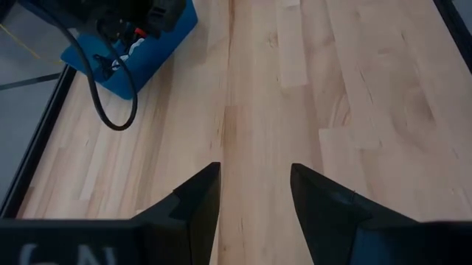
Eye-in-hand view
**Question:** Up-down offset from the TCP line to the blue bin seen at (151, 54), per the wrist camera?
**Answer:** 4.6 centimetres up in the tool frame.

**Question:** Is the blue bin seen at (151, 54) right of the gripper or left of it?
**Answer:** Hmm, left.

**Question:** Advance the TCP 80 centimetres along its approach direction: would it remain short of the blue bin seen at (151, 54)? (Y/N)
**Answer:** N

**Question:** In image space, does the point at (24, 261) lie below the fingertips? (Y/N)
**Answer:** Y.

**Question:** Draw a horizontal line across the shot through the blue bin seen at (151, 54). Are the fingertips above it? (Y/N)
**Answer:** N.

